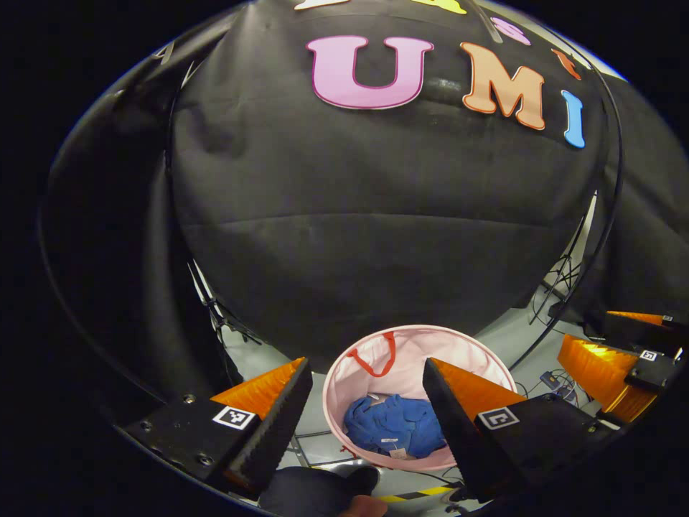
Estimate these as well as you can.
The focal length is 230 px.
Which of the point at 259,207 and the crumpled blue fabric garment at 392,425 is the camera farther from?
point at 259,207

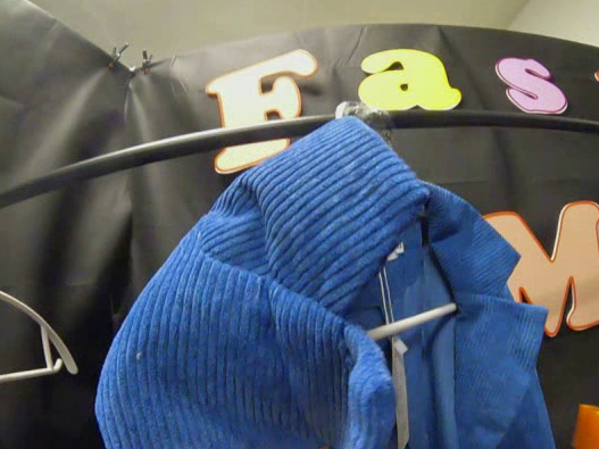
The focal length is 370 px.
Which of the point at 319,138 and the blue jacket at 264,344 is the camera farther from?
point at 319,138

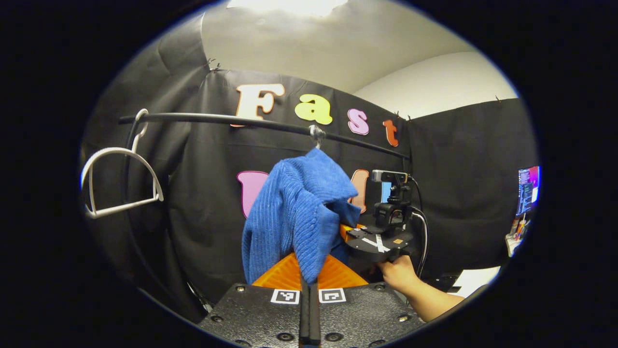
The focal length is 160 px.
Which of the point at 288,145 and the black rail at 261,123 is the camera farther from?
point at 288,145

